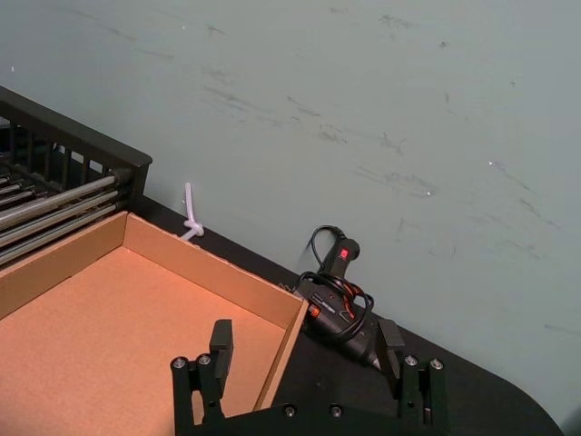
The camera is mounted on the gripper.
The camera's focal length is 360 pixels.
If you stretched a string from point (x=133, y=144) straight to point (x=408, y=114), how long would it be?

12.9 in

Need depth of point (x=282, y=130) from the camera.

15.1 in

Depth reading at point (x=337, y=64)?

13.6 in

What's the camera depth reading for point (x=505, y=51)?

12.0 in

